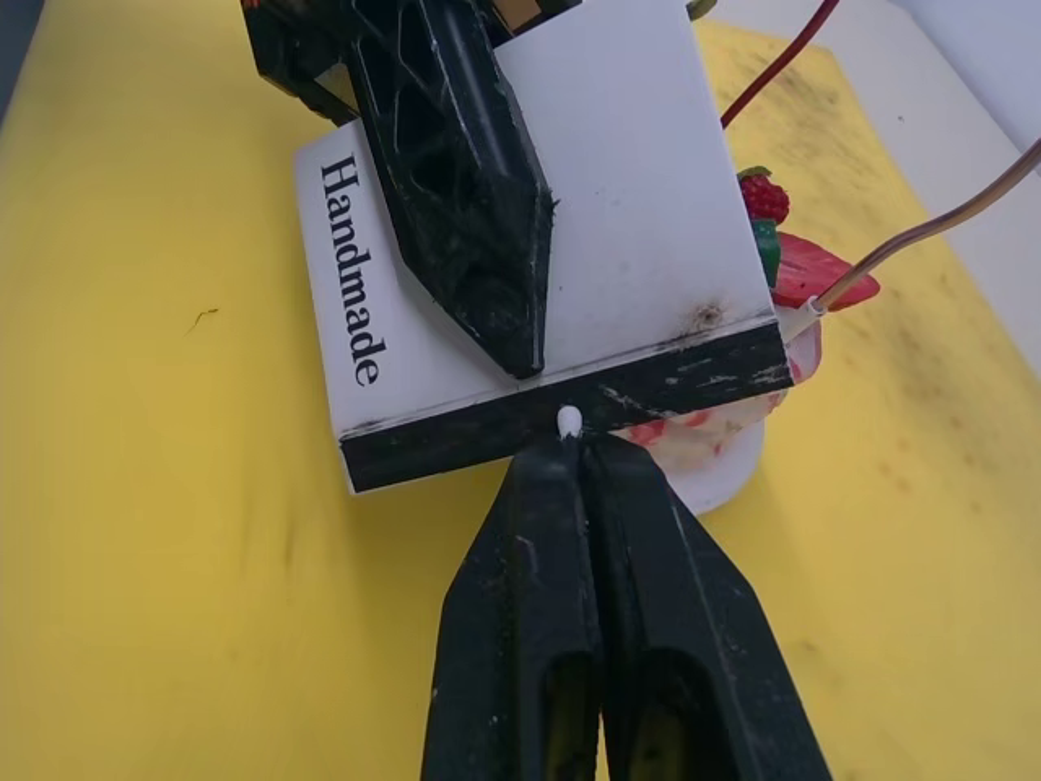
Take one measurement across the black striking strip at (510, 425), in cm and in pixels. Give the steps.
Physical span ≈ 8.3 cm
Edges: (348, 468), (785, 353)
Apparent span = √((785 − 348)² + (468 − 353)²) = 452 px
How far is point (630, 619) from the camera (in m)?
0.06
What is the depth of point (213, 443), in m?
0.18
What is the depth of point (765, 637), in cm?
6.3
